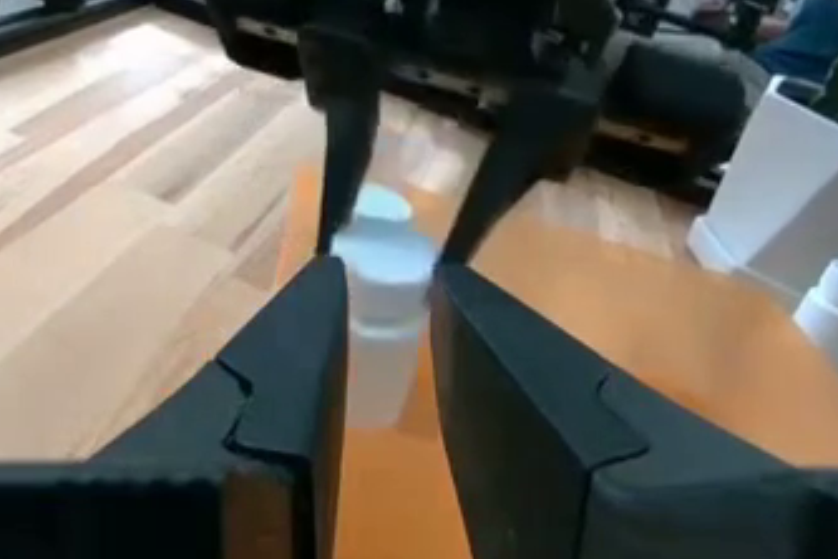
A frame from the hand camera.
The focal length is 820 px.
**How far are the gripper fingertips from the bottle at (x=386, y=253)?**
15.8 centimetres

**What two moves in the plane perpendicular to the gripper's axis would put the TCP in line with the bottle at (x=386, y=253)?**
right: 1.0 centimetres; down: 6.3 centimetres

